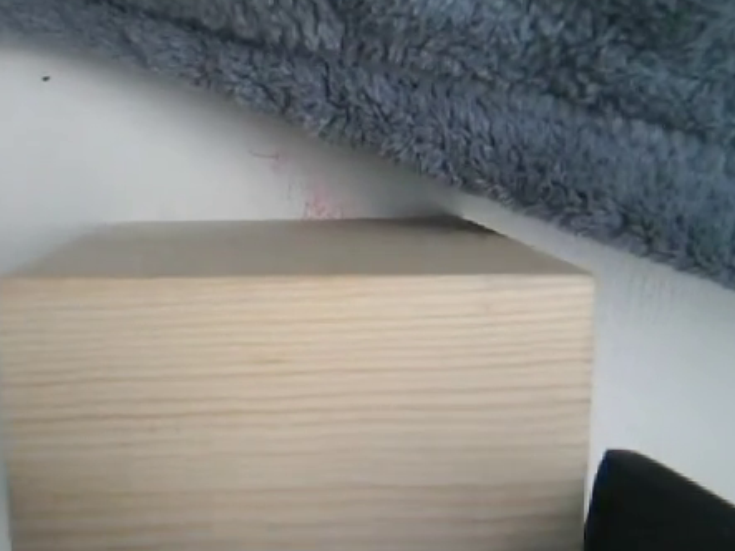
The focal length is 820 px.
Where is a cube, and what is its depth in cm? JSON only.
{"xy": [296, 488], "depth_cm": 10.9}
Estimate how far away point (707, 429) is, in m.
0.19
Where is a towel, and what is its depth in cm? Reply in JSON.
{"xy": [483, 73], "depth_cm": 13.4}
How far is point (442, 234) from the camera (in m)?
0.15
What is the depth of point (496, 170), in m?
0.14
